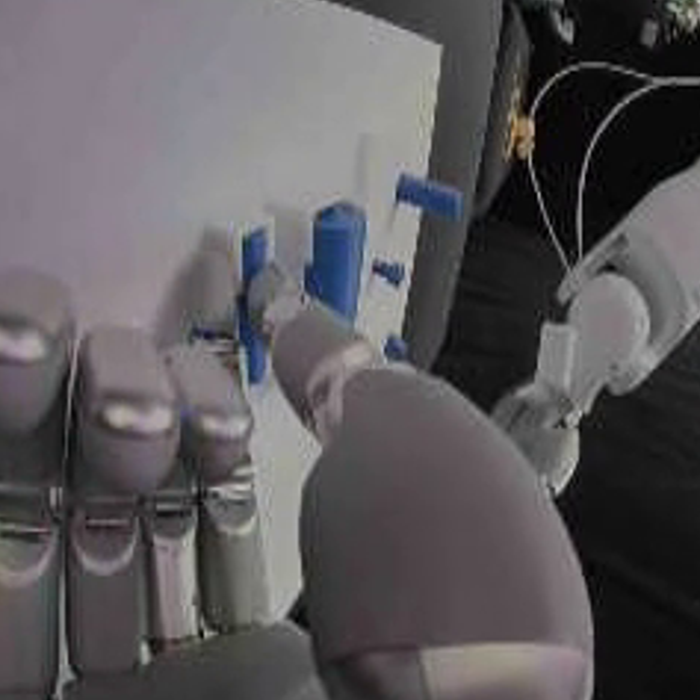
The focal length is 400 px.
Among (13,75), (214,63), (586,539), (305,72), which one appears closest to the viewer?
(13,75)

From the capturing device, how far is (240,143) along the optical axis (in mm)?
127

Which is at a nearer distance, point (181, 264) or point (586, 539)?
point (181, 264)

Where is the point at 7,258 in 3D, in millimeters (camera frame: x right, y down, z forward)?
(-74, -19, 65)

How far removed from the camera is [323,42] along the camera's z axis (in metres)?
0.154

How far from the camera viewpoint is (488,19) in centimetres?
47.9

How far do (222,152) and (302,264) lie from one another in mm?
70

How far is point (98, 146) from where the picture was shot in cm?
8.0

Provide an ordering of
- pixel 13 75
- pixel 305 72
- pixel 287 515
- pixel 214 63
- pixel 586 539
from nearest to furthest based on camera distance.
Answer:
pixel 13 75, pixel 214 63, pixel 305 72, pixel 287 515, pixel 586 539

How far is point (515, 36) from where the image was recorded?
1.221m

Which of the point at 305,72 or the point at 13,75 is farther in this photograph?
the point at 305,72

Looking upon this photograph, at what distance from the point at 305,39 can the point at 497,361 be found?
1.511m

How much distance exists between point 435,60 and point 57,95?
1.006 ft

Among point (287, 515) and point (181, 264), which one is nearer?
point (181, 264)

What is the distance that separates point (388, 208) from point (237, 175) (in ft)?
0.504

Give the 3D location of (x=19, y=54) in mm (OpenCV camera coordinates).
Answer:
(-65, -53, 56)

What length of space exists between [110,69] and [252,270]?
0.072m

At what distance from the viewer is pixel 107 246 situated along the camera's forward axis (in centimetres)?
9.0

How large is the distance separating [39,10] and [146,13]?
29 millimetres

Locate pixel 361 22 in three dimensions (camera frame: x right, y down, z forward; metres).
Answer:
(0.011, -0.131, 0.178)

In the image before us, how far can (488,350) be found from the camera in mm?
1577

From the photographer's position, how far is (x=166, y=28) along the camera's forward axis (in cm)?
8.8

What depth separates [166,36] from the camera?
0.089 metres
